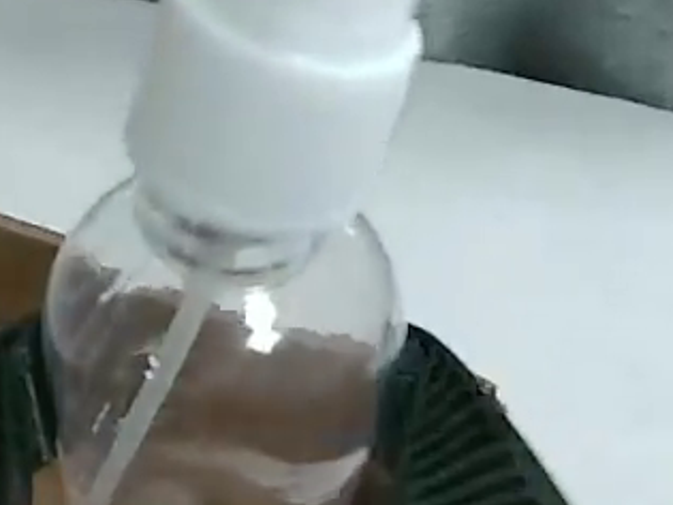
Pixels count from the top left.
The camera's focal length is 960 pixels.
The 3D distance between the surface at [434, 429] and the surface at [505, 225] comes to 21cm.
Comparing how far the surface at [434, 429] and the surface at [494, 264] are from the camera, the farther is the surface at [494, 264].
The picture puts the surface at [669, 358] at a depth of 28cm.
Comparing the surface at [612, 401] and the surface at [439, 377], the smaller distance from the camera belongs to the surface at [439, 377].
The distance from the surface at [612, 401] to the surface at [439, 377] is 16cm.
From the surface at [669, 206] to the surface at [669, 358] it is 7cm.
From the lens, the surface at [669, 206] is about 33cm away.
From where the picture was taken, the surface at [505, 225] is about 31cm away.
